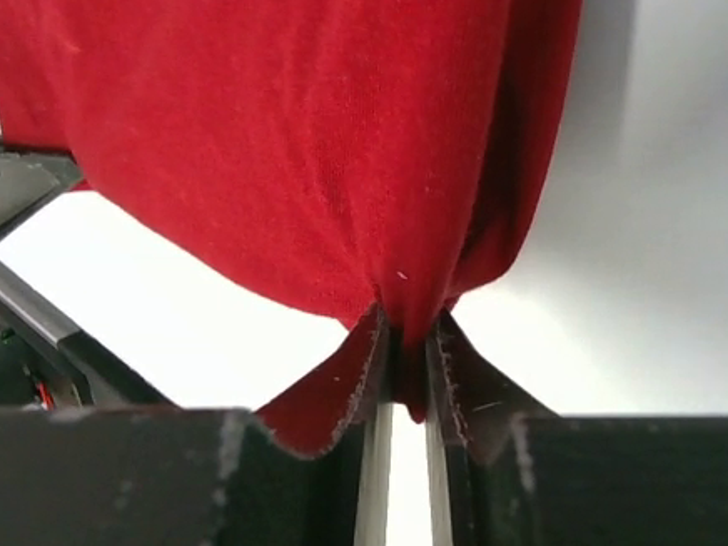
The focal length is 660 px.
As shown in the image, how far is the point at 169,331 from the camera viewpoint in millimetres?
391

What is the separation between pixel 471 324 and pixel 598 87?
0.299 ft

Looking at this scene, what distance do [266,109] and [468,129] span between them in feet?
0.318

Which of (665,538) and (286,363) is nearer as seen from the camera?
(665,538)

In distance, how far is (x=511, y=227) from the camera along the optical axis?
0.565ft

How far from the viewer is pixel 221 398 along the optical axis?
38.2 centimetres

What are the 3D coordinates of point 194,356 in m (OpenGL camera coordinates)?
(-0.097, -0.047, -0.381)

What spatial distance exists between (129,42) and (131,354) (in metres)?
0.242

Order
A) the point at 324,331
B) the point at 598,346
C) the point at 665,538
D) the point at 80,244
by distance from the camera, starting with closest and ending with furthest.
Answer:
the point at 665,538 → the point at 598,346 → the point at 324,331 → the point at 80,244

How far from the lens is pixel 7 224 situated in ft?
1.072

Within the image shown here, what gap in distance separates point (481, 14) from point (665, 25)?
0.041 metres

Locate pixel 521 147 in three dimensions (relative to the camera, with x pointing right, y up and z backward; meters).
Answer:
(0.040, 0.032, -0.160)

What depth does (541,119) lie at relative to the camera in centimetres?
15.4

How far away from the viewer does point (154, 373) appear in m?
0.439

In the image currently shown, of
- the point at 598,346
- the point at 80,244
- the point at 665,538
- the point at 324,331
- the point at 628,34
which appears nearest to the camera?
the point at 665,538

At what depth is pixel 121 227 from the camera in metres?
0.380

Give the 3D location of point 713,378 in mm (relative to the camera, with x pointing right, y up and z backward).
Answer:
(90, -27, -162)

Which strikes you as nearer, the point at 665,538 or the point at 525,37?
the point at 665,538

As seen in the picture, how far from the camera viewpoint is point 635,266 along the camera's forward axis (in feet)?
0.541

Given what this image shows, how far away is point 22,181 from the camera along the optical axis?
317mm

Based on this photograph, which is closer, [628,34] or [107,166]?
[628,34]

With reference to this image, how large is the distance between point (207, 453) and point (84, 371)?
519 millimetres

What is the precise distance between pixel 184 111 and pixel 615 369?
0.188 m
